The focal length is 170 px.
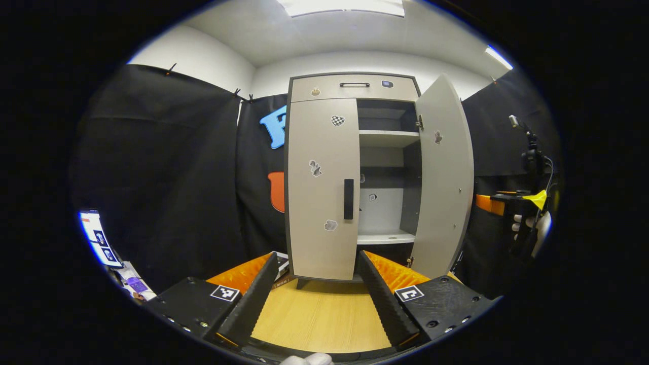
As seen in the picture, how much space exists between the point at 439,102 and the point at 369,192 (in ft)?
1.911

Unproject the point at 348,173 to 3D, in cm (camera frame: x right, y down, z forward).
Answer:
(8.7, -4.5, 53.9)

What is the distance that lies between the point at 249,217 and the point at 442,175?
1.162 meters

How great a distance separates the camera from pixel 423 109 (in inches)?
16.60

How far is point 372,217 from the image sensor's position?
0.804 meters

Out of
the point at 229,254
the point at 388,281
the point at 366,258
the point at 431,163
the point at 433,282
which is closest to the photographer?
the point at 433,282

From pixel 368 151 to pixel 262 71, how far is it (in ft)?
6.007

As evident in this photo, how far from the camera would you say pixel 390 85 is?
0.489 m

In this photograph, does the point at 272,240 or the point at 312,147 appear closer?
the point at 312,147

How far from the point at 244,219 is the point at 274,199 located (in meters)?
0.309

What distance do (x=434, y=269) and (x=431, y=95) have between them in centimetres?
60.8

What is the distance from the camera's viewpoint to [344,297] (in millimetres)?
587

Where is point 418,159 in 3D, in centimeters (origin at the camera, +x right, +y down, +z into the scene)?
(38.0, -11.6, 55.3)

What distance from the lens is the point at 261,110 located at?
3.458 feet

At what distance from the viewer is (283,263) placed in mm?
743

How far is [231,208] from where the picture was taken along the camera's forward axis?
0.976 metres

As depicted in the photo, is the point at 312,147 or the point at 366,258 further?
the point at 312,147

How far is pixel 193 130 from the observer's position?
0.689 meters

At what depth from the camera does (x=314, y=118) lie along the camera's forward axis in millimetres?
546

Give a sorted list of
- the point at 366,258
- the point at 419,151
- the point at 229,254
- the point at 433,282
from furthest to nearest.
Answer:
1. the point at 229,254
2. the point at 419,151
3. the point at 366,258
4. the point at 433,282

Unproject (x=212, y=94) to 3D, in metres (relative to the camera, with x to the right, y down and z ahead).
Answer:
(-0.748, -0.707, 0.746)

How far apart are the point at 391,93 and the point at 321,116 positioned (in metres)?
0.300

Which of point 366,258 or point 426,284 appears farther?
point 366,258
